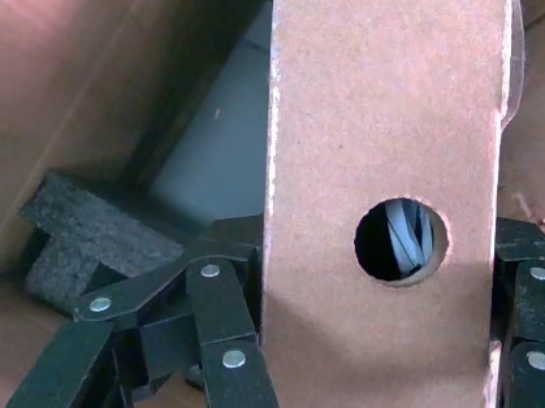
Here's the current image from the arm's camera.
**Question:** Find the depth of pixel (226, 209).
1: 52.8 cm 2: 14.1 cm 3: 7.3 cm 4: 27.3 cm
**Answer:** 1

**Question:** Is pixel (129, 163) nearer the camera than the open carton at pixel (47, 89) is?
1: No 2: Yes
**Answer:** 1

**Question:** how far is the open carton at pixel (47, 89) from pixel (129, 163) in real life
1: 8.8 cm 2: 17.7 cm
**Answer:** 2

